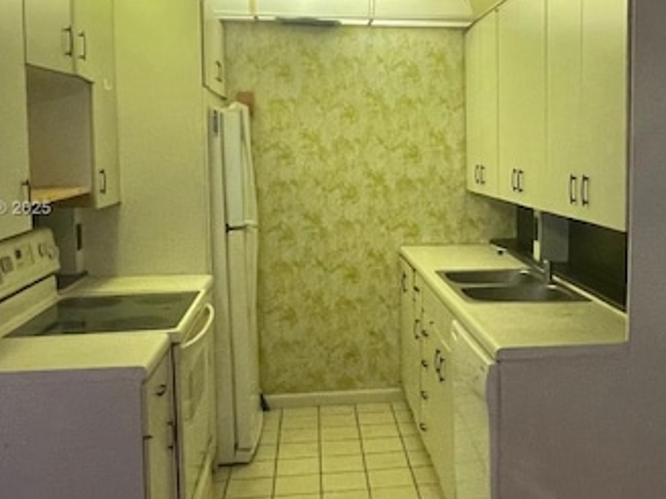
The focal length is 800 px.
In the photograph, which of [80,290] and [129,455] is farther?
[80,290]

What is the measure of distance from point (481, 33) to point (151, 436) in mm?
2689

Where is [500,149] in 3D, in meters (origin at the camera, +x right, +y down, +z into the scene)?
(0.79, -0.47, 3.71)

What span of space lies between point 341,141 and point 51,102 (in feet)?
5.91

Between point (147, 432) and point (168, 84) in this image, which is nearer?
point (147, 432)

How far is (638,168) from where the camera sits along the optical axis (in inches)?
86.8

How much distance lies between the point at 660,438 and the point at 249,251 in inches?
91.5

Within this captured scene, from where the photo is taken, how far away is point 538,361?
230cm

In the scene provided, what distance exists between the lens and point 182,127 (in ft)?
11.8

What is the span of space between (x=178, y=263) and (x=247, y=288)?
470 mm

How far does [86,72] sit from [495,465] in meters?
2.07

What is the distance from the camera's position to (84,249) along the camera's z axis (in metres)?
3.66

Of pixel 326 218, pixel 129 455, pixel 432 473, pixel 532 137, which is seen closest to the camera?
pixel 129 455

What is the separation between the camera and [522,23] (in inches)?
127

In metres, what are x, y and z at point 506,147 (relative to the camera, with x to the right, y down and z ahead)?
(0.79, -0.47, 3.59)

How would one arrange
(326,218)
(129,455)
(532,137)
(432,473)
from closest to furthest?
(129,455) < (532,137) < (432,473) < (326,218)

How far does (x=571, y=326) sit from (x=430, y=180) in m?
2.26

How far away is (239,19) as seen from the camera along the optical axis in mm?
4452

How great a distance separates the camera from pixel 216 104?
4089 millimetres

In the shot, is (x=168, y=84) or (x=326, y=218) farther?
(x=326, y=218)

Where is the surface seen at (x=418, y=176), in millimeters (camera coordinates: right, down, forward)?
(505, -431, 4662)

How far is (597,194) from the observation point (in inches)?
96.2

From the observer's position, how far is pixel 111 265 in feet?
12.0
